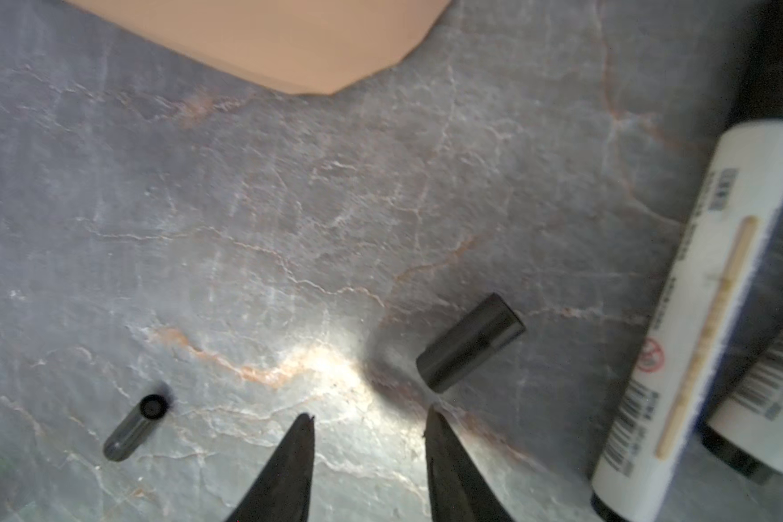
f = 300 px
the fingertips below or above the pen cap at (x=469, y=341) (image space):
Below.
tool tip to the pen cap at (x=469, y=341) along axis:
0.015 meters.
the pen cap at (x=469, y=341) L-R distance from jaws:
Right: 0.034 meters.
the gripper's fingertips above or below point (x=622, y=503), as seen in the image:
Above.
